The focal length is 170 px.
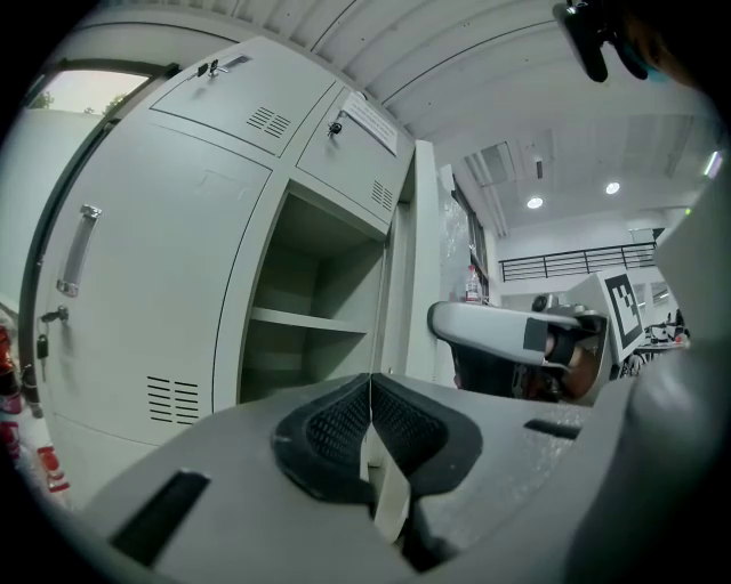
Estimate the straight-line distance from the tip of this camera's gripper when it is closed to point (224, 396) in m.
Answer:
0.210

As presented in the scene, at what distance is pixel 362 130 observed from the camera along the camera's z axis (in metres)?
0.365

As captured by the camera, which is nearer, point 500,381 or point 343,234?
point 500,381

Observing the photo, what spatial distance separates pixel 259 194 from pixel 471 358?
0.319 meters

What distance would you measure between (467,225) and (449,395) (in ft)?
4.194

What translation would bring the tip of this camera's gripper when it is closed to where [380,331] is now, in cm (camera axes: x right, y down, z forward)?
(2.3, 3.5, 25.5)

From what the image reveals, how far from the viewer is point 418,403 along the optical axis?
6.6 centimetres

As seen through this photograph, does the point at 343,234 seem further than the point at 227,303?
Yes

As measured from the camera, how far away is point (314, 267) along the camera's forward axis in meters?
0.689

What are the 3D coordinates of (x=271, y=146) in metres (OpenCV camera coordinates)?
(-0.158, -0.240, 0.215)

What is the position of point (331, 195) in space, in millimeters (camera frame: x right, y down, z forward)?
(-65, -177, 294)

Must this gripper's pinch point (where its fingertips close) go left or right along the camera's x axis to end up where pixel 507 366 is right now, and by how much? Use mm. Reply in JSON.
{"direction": "right", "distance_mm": 107}

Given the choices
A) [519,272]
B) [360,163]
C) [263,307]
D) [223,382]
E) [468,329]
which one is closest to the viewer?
[468,329]

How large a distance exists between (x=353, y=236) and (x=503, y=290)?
260.10 inches

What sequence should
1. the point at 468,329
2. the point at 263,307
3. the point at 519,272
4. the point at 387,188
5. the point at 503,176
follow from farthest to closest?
1. the point at 519,272
2. the point at 503,176
3. the point at 263,307
4. the point at 387,188
5. the point at 468,329

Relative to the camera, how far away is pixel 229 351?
174 millimetres

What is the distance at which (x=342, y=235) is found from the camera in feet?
1.486

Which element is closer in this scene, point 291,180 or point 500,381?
point 500,381

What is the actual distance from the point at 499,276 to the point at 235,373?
7.076 m

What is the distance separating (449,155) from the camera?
1.225m

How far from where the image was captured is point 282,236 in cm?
49.3

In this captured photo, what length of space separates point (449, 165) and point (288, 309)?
3.336 m

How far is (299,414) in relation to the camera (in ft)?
0.180

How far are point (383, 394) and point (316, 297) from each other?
23.26 inches

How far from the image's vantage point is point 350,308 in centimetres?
47.6

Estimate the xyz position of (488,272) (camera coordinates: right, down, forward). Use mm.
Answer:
(3917, -598, 4883)

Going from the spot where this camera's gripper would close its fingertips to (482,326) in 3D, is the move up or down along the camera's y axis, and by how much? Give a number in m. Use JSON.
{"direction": "up", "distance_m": 0.031}
